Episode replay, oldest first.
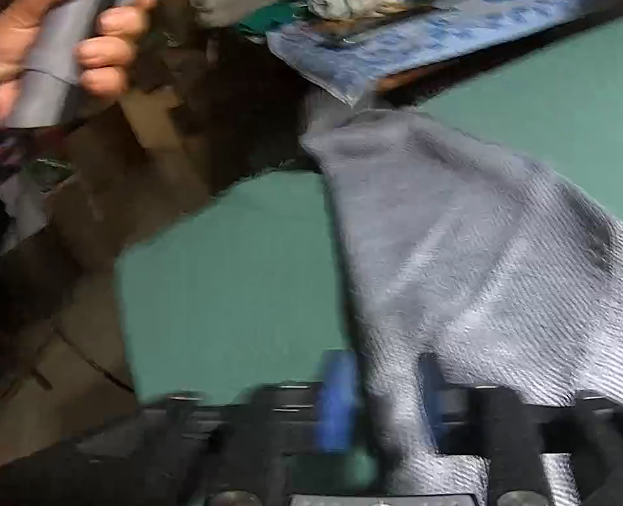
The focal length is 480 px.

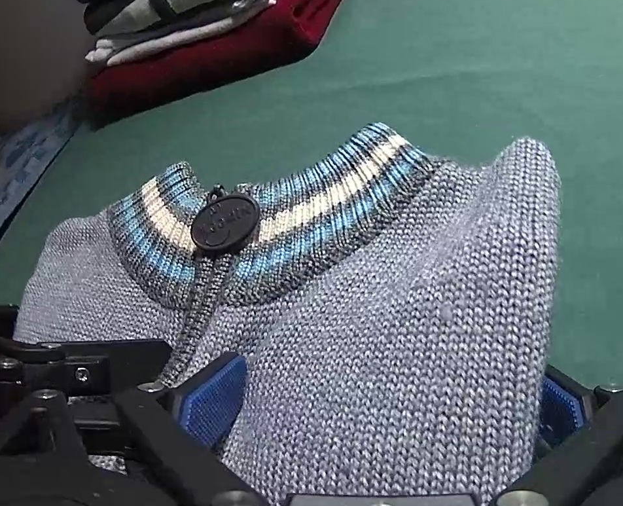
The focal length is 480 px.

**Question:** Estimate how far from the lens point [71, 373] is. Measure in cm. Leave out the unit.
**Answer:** 13.5

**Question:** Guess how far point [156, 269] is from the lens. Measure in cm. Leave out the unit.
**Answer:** 19.9

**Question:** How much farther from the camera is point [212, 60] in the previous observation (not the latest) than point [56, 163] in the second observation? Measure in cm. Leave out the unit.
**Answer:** 66.4

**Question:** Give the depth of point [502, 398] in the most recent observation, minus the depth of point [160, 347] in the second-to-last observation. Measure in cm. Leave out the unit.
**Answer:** -20.1

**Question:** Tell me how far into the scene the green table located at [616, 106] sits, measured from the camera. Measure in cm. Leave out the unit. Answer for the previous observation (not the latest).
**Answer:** 31.2

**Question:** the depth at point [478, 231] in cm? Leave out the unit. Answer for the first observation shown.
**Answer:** 25.5

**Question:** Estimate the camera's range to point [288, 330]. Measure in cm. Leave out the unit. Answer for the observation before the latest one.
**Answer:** 25.8

